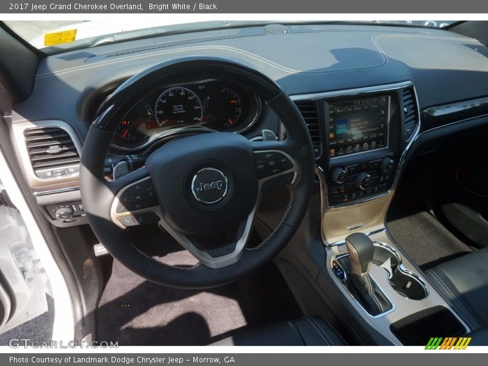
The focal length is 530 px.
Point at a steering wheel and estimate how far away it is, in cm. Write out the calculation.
Position in the image: (197, 181)
Edges: (85, 210), (312, 152)
Size in pixels = √((312 − 85)² + (210 − 152)²) = 234 px
True size ≈ 38.7 cm
Depth = focal length × true size / size in pixels = 530 × 38.7 / 234 = 87.7 cm
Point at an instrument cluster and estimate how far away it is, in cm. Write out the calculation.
Position in the image: (188, 111)
Edges: (118, 126), (257, 98)
Size in pixels = √((257 − 118)² + (126 − 98)²) = 142 px
True size ≈ 27.3 cm
Depth = focal length × true size / size in pixels = 530 × 27.3 / 142 = 101.9 cm
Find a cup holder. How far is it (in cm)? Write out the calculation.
Position in the image: (399, 273)
Edges: (374, 243), (421, 299)
Size in pixels = √((421 − 374)² + (299 − 243)²) = 73 px
True size ≈ 16.5 cm
Depth = focal length × true size / size in pixels = 530 × 16.5 / 73 = 119.8 cm
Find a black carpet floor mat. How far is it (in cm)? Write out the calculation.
Position in the image: (190, 309)
Edges: (96, 316), (294, 302)
Size in pixels = √((294 − 96)² + (316 − 302)²) = 198 px
True size ≈ 50.2 cm
Depth = focal length × true size / size in pixels = 530 × 50.2 / 198 = 134.4 cm
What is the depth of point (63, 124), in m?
0.96
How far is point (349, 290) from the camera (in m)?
1.14
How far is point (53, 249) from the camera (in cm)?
113.4
